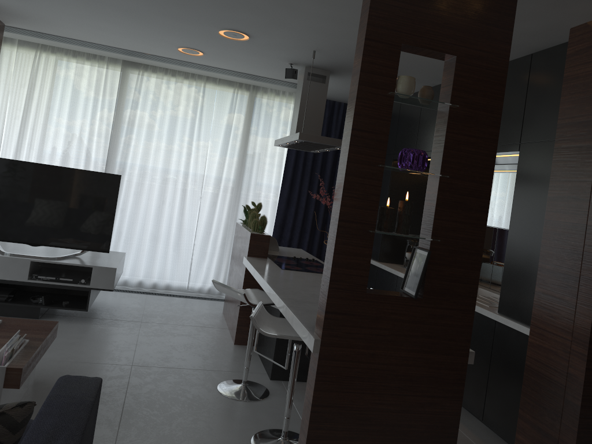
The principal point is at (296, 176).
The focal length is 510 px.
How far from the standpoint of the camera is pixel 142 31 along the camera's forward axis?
4.43m

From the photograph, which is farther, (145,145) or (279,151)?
(279,151)

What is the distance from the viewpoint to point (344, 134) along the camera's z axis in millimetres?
2308

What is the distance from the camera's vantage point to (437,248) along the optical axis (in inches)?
91.7

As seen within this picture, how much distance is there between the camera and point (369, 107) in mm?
2246

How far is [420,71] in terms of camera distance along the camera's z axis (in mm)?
4412

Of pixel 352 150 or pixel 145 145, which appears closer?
pixel 352 150

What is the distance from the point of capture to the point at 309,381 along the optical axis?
2.27m

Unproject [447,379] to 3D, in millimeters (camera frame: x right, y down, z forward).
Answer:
(694, 933, 2345)

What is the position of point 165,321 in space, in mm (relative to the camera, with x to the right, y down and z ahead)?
(-1216, 1349, 4742)

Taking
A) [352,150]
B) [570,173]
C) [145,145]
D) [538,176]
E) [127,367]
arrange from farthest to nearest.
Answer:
[145,145] > [127,367] > [538,176] > [570,173] > [352,150]

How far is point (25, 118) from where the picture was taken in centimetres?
556

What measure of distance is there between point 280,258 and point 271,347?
0.95m

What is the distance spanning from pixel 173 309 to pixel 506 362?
10.7 feet

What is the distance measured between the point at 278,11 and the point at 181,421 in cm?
260

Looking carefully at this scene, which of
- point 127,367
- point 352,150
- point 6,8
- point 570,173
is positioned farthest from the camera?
point 6,8

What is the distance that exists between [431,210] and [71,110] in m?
4.64

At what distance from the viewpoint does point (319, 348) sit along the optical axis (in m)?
2.20

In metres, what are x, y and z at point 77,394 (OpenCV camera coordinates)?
(-0.81, 0.81, 1.90)

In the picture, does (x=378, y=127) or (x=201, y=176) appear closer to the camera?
(x=378, y=127)

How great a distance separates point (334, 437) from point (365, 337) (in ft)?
1.47

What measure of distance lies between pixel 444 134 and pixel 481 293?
8.71 ft

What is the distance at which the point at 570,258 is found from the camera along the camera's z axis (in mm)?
2721
